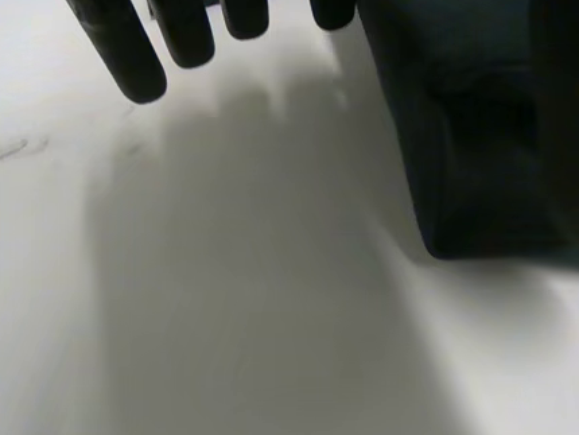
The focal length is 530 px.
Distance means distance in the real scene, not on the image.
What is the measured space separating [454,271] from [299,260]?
1.69 inches

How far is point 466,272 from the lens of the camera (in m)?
0.140

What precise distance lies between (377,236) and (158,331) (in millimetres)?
65

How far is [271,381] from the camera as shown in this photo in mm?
131

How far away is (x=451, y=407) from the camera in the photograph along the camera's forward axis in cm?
12.0

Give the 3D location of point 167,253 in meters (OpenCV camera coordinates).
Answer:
(-0.036, 0.011, 0.162)

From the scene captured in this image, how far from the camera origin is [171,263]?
15.9cm

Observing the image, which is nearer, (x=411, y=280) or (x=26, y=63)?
(x=411, y=280)

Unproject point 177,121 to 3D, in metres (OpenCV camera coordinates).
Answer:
(-0.042, -0.036, 0.200)

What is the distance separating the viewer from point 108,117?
209mm

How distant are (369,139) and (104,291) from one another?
3.75 inches

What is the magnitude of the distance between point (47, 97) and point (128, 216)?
0.282 ft

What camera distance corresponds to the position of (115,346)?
146mm

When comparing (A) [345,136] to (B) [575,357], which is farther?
(A) [345,136]

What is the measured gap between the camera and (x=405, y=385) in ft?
0.410

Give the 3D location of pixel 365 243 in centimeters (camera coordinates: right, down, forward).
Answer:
(2.2, 0.7, 15.1)

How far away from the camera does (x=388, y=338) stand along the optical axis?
0.435ft

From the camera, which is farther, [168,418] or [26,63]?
[26,63]

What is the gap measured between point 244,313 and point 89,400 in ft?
0.141

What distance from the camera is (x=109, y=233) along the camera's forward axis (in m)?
0.171

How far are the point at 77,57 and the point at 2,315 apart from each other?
0.130 m
